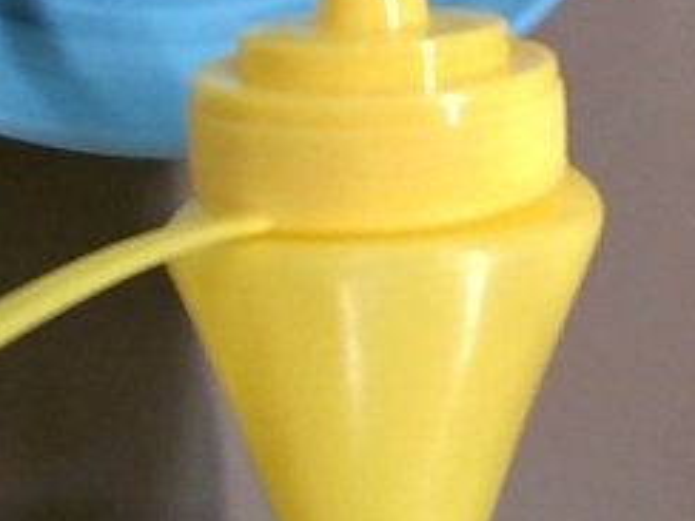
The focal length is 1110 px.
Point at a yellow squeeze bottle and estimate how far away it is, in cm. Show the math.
Position in the image: (380, 328)
Opposite edges: (205, 250), (550, 350)
Span in the image = √((550 − 205)² + (350 − 250)²) = 359 px
Real span ≈ 3.4 cm
Depth = focal length × real span ÷ span in the image = 1110 × 3.4 ÷ 359 = 10.5 cm
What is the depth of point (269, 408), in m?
0.101
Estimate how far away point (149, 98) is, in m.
0.162
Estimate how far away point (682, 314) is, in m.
0.299
